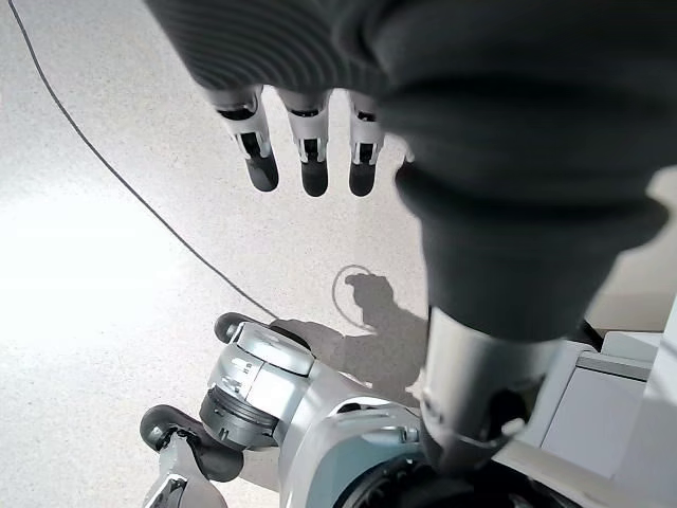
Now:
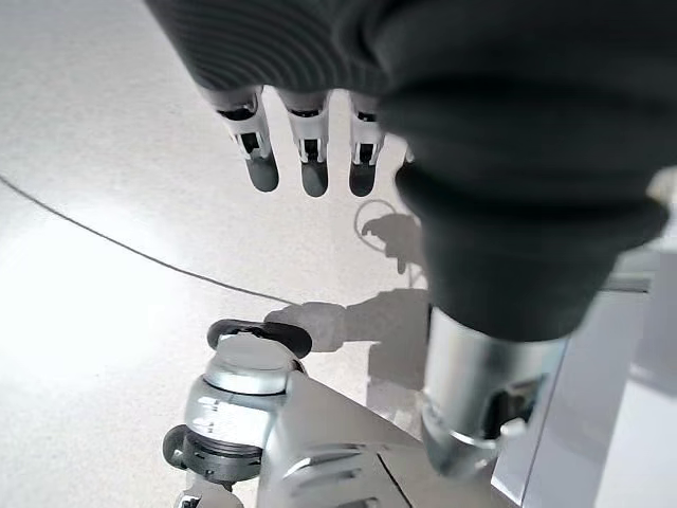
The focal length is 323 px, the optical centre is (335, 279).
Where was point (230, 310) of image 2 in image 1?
[243, 305]
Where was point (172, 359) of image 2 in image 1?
[177, 337]
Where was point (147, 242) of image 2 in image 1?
[188, 222]
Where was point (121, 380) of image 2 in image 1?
[121, 344]
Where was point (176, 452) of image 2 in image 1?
[155, 429]
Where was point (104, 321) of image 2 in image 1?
[125, 283]
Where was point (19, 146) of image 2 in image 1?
[103, 108]
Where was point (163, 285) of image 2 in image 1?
[190, 264]
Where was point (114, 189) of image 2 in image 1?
[175, 168]
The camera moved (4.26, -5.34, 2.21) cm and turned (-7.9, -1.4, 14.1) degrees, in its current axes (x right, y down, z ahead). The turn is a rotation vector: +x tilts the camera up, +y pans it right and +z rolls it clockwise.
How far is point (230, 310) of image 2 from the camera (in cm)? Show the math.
Match in image 1: (243, 305)
Lens distortion: small
Without the rotation = (243, 305) rotated by (7.9, 1.4, -14.1) degrees = (256, 281)
Shift in y = 281 − 310 = -29 px
Pixels from centre = 281 − 279 = 2 px
Depth = (focal length × move down − pixels from centre × move ahead) ÷ shift = (323 × (-5.34) − 2 × 2.21) ÷ (-29) = (-1724.82 − 4.42) ÷ (-29) = -1729.24 ÷ (-29) = 59.6 cm
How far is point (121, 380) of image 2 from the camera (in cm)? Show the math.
Match in image 1: (121, 344)
Lens distortion: small
Without the rotation = (121, 344) rotated by (7.9, 1.4, -14.1) degrees = (154, 345)
Shift in y = 345 − 380 = -35 px
Pixels from centre = 345 − 279 = 66 px
Depth = (focal length × move down − pixels from centre × move ahead) ÷ shift = (323 × (-5.34) − 66 × 2.21) ÷ (-35) = (-1724.82 − 145.86) ÷ (-35) = -1870.68 ÷ (-35) = 53.4 cm
